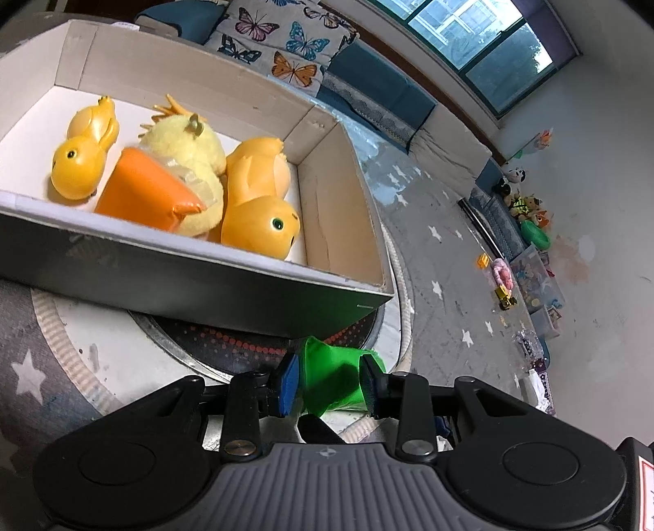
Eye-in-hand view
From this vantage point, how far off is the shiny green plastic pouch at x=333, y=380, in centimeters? About 15.2 cm
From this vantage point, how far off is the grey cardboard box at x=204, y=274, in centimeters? About 10.9 cm
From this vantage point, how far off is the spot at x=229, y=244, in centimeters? About 16.1 cm
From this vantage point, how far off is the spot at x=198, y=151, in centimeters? About 14.2 cm
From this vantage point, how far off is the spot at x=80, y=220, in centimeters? About 7.2 cm
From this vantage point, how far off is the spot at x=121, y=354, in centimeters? About 12.0 cm
